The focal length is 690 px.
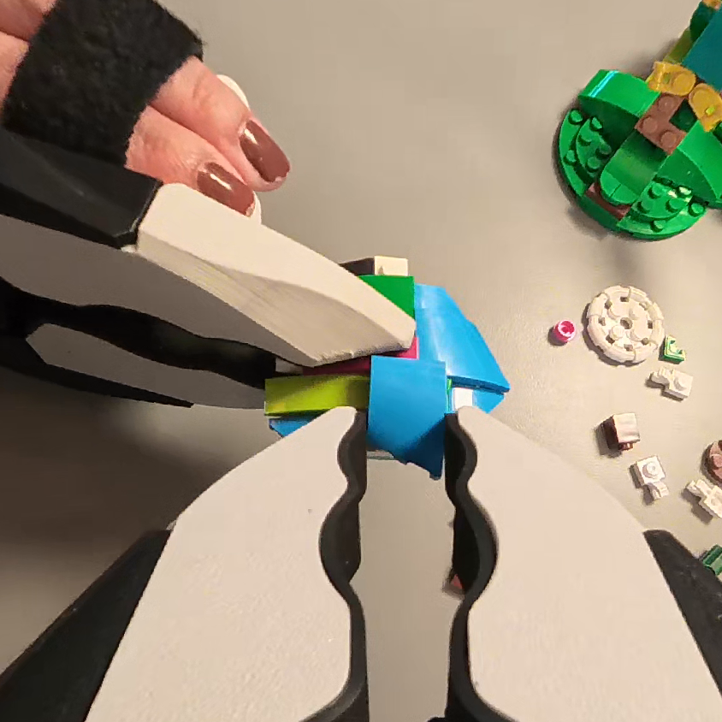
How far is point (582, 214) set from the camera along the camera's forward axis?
25.9 centimetres

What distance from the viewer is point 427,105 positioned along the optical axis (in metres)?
0.269

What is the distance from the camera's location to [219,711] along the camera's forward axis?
67 millimetres

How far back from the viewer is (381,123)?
0.264 metres

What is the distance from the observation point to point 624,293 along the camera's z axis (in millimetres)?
244

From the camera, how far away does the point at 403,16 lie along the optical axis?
0.923 ft

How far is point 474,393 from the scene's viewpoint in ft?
0.511

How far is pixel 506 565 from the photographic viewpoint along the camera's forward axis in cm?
8.5

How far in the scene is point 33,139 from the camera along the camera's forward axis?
13.0 centimetres
